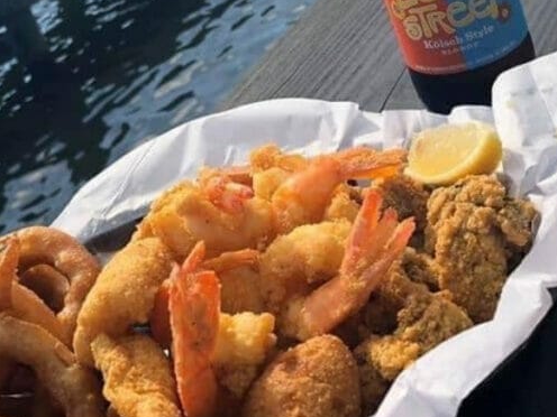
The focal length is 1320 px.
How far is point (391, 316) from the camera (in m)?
0.459
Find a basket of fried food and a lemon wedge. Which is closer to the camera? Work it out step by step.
Basket of fried food: pixel (169, 336), depth ≈ 47.3 cm
Lemon wedge: pixel (453, 153), depth ≈ 52.1 cm
Compare the depths: 47.3 < 52.1
Closer: basket of fried food
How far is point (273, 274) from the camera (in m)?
0.480
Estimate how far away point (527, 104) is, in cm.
53.1
